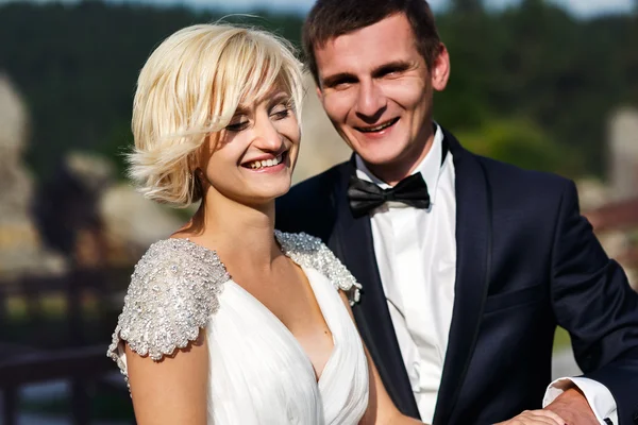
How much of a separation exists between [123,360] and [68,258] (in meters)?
14.6

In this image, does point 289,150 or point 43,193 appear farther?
point 43,193

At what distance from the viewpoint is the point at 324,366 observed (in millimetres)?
2369

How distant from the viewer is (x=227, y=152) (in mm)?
2246

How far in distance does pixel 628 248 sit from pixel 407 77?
12022 millimetres

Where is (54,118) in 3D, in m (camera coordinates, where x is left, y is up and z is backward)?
(6.57, 2.34, -23.72)

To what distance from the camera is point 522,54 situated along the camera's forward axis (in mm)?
32625

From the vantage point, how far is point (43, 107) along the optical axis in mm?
23484

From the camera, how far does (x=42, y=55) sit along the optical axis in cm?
2417

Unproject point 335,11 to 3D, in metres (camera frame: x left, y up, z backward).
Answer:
(-0.05, 0.61, -2.89)

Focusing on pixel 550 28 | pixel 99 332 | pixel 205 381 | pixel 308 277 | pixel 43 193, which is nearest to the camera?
pixel 205 381

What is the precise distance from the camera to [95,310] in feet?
44.0

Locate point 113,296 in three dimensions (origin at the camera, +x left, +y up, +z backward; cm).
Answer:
(253, -104, -1172)

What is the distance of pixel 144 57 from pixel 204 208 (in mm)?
24531

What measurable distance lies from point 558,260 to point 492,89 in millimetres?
28104

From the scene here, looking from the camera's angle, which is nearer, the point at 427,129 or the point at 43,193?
the point at 427,129

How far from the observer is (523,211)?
2.79m

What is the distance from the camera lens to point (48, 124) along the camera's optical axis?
23562mm

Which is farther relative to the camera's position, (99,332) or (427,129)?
(99,332)

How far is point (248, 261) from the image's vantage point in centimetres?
235

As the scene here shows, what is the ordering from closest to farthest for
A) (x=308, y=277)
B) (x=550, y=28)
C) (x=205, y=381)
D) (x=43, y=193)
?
(x=205, y=381) → (x=308, y=277) → (x=43, y=193) → (x=550, y=28)

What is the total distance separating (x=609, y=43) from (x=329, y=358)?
32541 mm

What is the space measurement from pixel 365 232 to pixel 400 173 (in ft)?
0.82
